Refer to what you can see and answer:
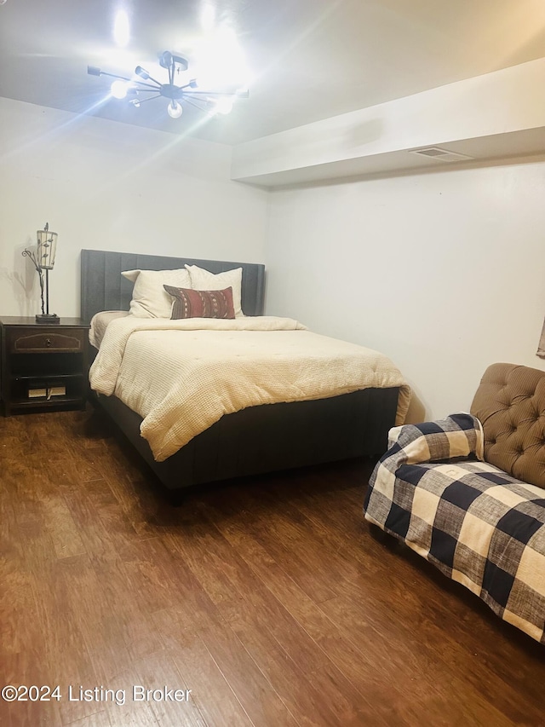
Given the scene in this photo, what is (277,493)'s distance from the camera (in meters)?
2.66

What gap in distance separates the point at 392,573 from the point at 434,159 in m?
2.31

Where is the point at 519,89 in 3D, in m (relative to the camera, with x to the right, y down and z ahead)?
(1.11, -1.23, 2.22)

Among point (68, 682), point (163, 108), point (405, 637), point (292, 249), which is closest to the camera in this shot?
point (68, 682)

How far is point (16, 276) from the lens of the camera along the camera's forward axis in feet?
12.3

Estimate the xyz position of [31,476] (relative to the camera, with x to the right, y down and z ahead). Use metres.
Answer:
(-1.28, 0.60, 2.62)

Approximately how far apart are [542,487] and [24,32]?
3.16m

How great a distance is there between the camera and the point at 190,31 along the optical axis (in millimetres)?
2180

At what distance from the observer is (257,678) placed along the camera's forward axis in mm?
1484

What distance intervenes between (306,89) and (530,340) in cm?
184

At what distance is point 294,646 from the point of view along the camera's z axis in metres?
1.62

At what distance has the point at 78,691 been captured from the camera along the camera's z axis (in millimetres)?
1390

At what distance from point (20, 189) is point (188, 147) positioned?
4.61 ft

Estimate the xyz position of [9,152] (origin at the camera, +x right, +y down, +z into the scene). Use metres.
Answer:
(-1.89, -1.51, 3.55)

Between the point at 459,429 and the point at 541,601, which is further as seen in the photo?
the point at 459,429

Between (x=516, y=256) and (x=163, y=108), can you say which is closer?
(x=516, y=256)

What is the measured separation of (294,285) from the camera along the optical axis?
4.37 metres

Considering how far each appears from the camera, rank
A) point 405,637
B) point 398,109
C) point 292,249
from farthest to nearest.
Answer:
point 292,249 > point 398,109 > point 405,637

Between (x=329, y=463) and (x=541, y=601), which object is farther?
(x=329, y=463)

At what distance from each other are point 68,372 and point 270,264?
205 centimetres

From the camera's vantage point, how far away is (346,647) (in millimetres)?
1636

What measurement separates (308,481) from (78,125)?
10.3 feet

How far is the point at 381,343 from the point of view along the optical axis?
11.5 feet
